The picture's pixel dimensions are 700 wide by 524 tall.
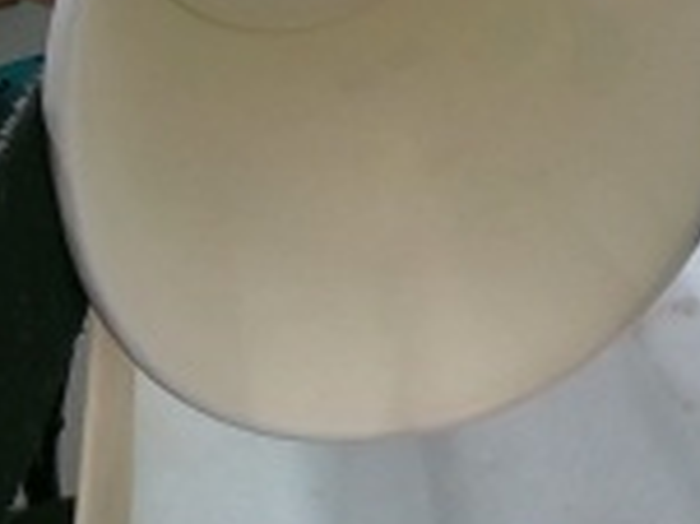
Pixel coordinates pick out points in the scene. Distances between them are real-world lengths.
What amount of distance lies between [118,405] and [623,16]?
0.206 meters

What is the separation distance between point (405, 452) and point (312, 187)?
0.139m

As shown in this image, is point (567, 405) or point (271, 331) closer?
point (271, 331)

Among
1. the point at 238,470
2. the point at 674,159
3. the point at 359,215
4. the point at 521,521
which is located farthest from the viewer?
the point at 238,470

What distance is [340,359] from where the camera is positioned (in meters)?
0.114

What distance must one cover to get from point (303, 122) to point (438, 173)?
2.1 centimetres

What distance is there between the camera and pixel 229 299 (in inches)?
4.36

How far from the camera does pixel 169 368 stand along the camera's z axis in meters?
0.098

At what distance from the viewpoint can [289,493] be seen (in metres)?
0.252

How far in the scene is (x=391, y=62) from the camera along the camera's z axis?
148 millimetres

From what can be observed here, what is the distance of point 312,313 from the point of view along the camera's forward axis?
11.7 centimetres

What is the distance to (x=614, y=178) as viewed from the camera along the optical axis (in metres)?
0.118

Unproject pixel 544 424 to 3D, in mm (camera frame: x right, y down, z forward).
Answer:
(49, 41, 261)

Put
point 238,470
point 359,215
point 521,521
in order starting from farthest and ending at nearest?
point 238,470, point 521,521, point 359,215

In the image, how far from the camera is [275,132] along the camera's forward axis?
0.138 m

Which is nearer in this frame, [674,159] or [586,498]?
[674,159]

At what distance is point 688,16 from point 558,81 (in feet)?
0.080

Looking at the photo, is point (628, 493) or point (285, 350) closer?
point (285, 350)

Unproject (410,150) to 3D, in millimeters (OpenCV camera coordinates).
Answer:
(8, -16, 139)

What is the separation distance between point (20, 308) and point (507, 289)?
60 mm

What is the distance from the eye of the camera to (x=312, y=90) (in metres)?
0.146

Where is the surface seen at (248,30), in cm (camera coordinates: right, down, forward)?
(-1.6, -3.6, 15.4)

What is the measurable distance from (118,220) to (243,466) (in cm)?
17.2
